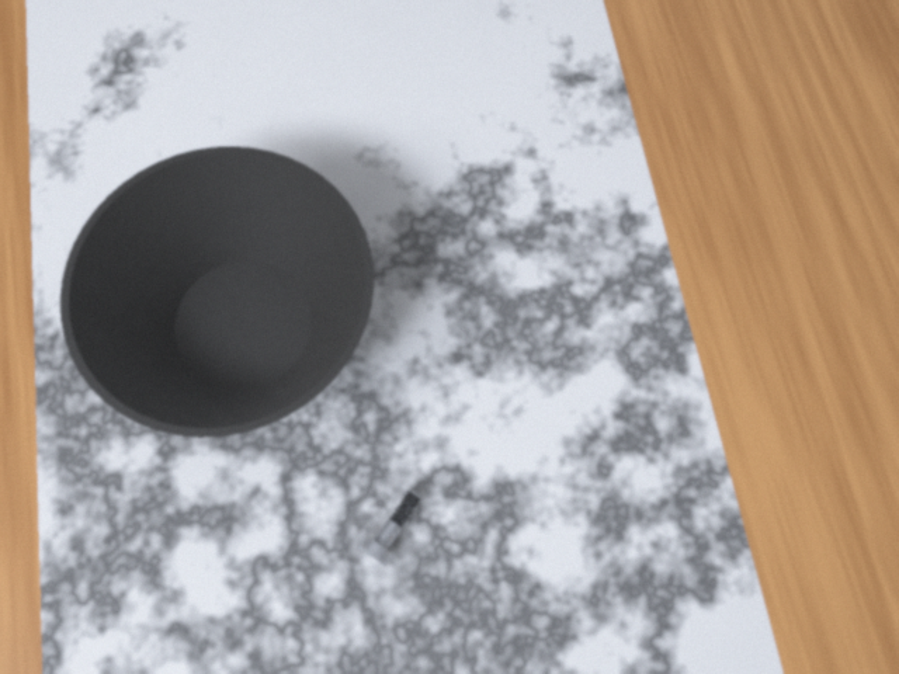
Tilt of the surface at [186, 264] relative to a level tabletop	58°
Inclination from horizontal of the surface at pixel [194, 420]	60°
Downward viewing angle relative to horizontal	71°
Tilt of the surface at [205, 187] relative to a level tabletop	59°
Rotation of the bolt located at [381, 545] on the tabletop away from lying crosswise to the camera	56°
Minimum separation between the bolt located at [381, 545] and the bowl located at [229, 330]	47 millimetres
